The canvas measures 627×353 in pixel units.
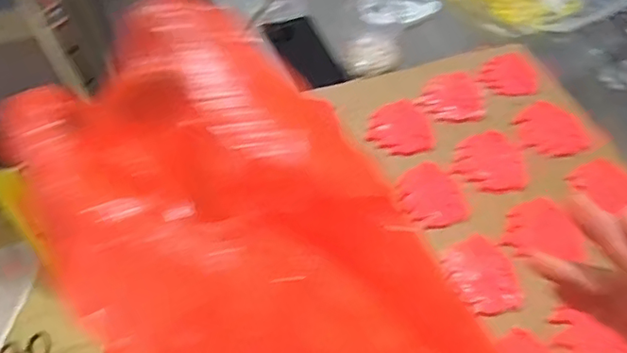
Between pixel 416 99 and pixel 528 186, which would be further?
pixel 416 99

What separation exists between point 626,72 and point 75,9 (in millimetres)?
838

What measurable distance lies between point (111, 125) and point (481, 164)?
0.50m

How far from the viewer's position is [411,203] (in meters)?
0.61

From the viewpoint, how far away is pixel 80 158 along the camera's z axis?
0.23 meters

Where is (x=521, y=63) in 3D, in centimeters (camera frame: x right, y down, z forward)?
(28.4, -15.4, 74.9)

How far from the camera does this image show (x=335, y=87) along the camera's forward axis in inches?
28.18

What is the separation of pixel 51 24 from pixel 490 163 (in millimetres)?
524

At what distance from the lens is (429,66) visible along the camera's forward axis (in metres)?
0.76

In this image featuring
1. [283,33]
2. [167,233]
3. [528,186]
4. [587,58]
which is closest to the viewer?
[167,233]

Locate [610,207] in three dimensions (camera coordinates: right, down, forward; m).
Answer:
(0.329, 0.034, 0.609)

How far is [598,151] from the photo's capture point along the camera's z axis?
0.65m

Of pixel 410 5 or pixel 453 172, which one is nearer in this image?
pixel 453 172

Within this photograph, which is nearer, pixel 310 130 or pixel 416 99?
pixel 310 130

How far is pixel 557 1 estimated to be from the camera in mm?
853

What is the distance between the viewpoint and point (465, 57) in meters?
0.76

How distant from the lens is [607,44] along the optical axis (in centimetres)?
80.7

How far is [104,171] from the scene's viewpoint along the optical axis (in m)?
0.24

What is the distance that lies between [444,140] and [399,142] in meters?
0.06

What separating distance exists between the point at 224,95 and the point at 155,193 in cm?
5.6

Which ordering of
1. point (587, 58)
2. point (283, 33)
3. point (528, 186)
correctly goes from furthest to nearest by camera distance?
point (283, 33) → point (587, 58) → point (528, 186)

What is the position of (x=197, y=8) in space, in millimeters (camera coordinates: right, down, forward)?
(-52, -75, 245)

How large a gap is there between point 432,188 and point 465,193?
0.04 metres
